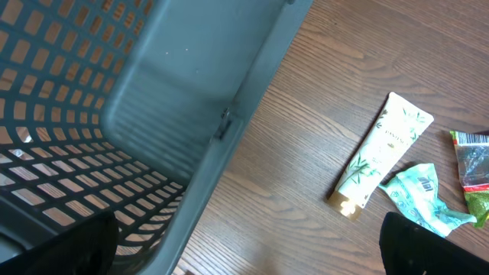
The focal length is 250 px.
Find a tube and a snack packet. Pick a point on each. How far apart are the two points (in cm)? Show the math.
Tube: at (403, 121), depth ≈ 39.0 cm
Snack packet: at (471, 143), depth ≈ 38.9 cm
Offset in the image plane ≈ 11.4 cm
Depth offset = 39.0 − 38.9 = 0.1 cm
Straight-line distance = √(offset in the image plane² + depth offset²) = √(11.4² + 0.1²) = 11.4 cm
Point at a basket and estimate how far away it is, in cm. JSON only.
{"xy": [136, 76], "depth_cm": 46.3}
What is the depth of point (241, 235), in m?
0.434
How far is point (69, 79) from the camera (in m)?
0.358
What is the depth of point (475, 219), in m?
0.362
